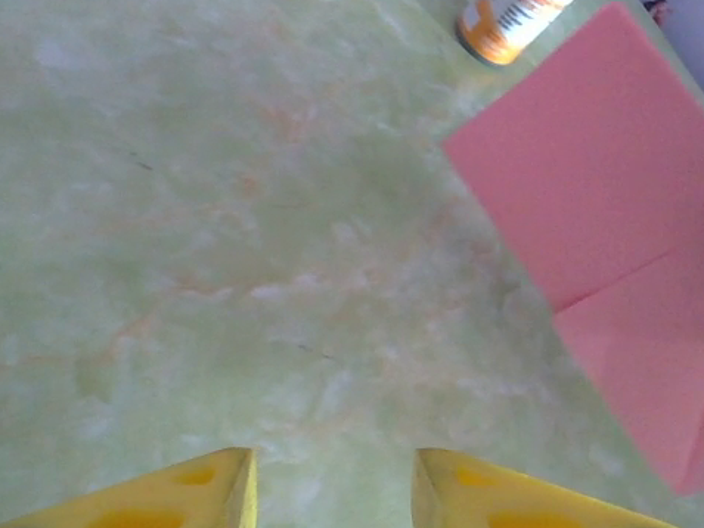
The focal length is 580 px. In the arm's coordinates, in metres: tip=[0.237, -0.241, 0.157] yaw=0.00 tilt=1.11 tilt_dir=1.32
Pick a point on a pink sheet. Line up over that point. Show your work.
Pink sheet: pixel (604, 173)
Spot straight below the gripper: (153, 526)
Gap right in the image ~ 0.145 m
Gap up in the image ~ 0.137 m
Image right, in the arm's axes = (cos(yaw), sin(yaw)) = (cos(0.00), sin(0.00)) = (1.000, 0.000)
Image up, in the arm's axes = (-sin(yaw), cos(yaw)) = (0.000, 1.000)
Move = gap right * image right + gap up * image up = 0.145 * (1.000, 0.000) + 0.137 * (0.000, 1.000) = (0.145, 0.137) m
Goal = tip + move = (0.237, -0.241) + (0.145, 0.137) = (0.382, -0.104) m
Length of the move = sqrt(0.145**2 + 0.137**2) = 0.199 m
Already lined up (within 0.02 m)? 0.199 >= 0.02, so no
